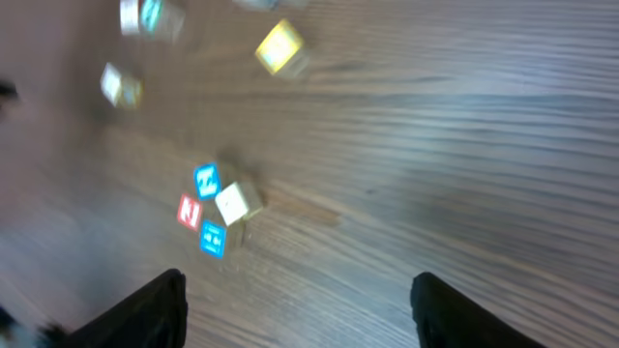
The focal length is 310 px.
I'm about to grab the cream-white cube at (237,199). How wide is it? Approx. 40 mm.
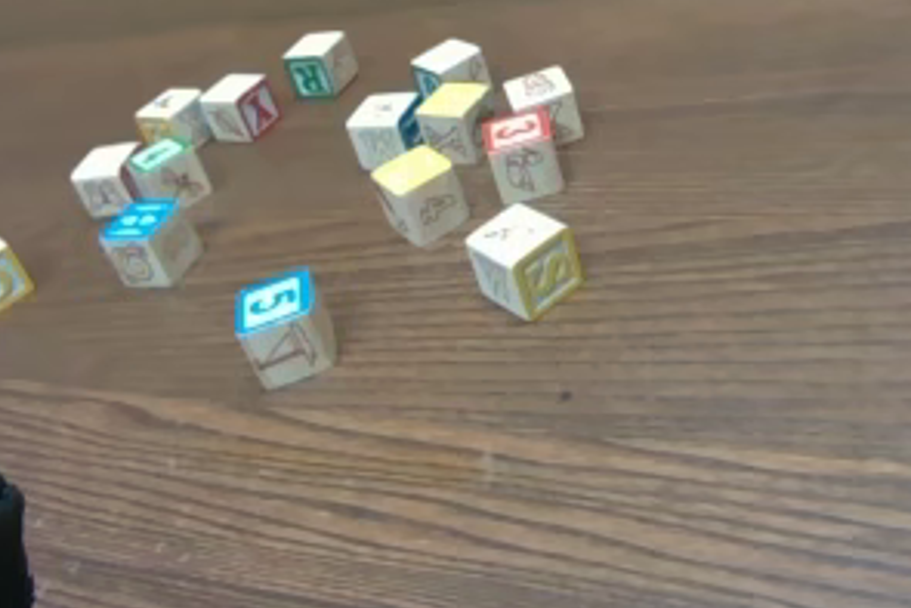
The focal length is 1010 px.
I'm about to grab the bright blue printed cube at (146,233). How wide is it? Approx. 41 mm.
